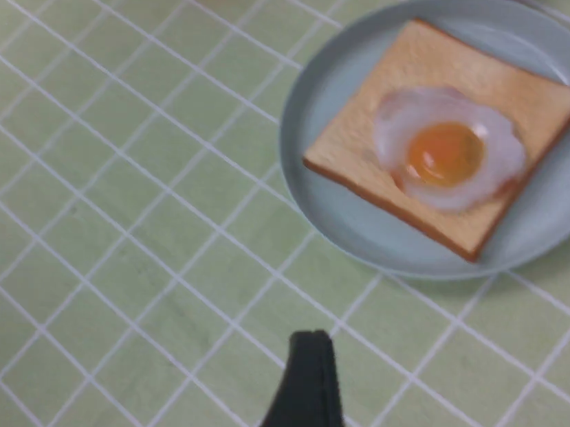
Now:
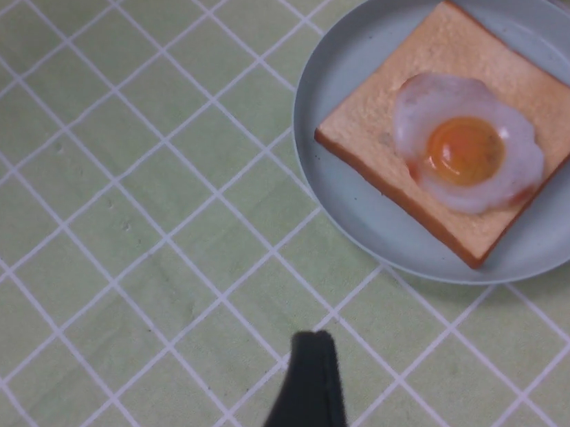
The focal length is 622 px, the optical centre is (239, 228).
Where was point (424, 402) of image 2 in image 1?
[442, 400]
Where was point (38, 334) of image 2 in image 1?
[73, 382]
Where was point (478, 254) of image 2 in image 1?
[470, 248]
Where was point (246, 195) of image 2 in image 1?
[247, 227]
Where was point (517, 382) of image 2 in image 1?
[529, 363]
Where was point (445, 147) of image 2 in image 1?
[425, 154]
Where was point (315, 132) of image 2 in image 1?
[303, 159]
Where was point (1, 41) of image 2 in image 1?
[17, 126]
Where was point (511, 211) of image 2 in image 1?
[497, 203]
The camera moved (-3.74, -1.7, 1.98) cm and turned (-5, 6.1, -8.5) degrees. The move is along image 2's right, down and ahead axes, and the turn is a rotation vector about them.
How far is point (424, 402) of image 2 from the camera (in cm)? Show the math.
Match in image 1: (442, 400)
Lens distortion: small
Without the rotation = (442, 400) rotated by (5, -6.1, 8.5) degrees = (346, 361)
Parallax in x = 346 - 424 = -78 px
Pixels from centre = 346 - 239 = 107 px
Depth = (focal length * move right - pixels from centre * move ahead) / parallax = (622 * (-3.74) - 107 * 1.98) / (-78) = (-2326.28 - 211.86) / (-78) = -2538.14 / (-78) = 32.5 cm
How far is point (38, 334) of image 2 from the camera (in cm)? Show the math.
Match in image 1: (73, 382)
Lens distortion: small
Without the rotation = (73, 382) rotated by (5, -6.1, 8.5) degrees = (-14, 299)
Parallax in x = -14 - 38 = -52 px
Pixels from centre = -14 - 239 = -253 px
Depth = (focal length * move right - pixels from centre * move ahead) / parallax = (622 * (-3.74) - (-253) * 1.98) / (-52) = (-2326.28 - (-500.94)) / (-52) = -1825.34 / (-52) = 35.1 cm
